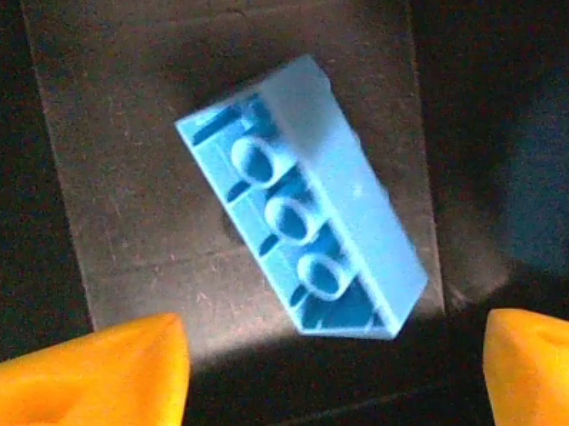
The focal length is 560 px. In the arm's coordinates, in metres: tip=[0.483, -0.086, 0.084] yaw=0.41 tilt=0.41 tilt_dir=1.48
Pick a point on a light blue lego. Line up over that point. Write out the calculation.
Light blue lego: at (275, 149)
Going straight down, the gripper lands at: (303, 267)
Gap right in the picture ≈ -0.006 m
Gap up in the picture ≈ 0.029 m
Picture right, in the arm's axes = (cos(yaw), sin(yaw)) = (cos(0.41), sin(0.41)) = (0.917, 0.399)
Picture up, in the arm's axes = (-sin(yaw), cos(yaw)) = (-0.399, 0.917)
Move = gap right × picture right + gap up × picture up = -0.006 × (0.917, 0.399) + 0.029 × (-0.399, 0.917) = (-0.017, 0.024) m
Goal = tip + move = (0.483, -0.086) + (-0.017, 0.024) = (0.466, -0.062) m
Distance to move = √((-0.017)² + 0.024²) = 0.029 m
Already lined up (within 0.02 m)? 0.029 ≥ 0.02, so no
